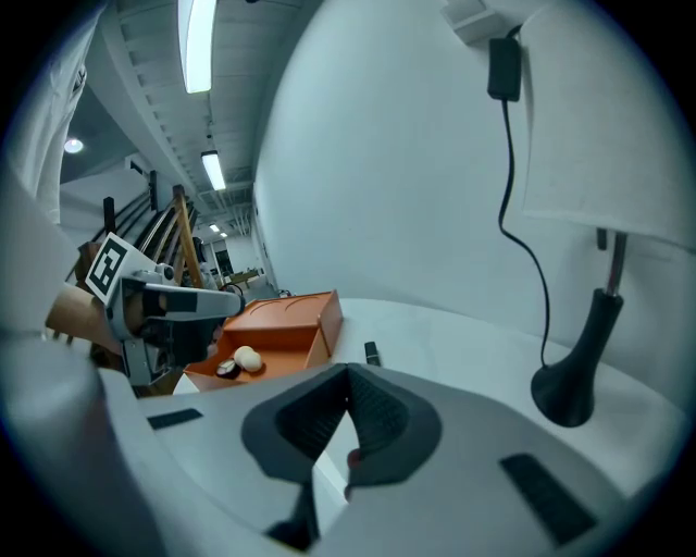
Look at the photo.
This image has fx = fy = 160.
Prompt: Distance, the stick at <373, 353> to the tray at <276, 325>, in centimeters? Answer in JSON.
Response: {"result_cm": 17.8}

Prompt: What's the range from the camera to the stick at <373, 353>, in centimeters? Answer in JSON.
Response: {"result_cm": 24.0}

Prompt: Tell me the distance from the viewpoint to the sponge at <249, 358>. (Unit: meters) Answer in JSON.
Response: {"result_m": 0.246}

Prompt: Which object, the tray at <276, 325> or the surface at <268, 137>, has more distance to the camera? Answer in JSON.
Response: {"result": "surface at <268, 137>"}

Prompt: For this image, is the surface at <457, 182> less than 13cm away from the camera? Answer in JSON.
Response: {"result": false}

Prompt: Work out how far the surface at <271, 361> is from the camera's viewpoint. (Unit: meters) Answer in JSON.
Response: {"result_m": 0.275}

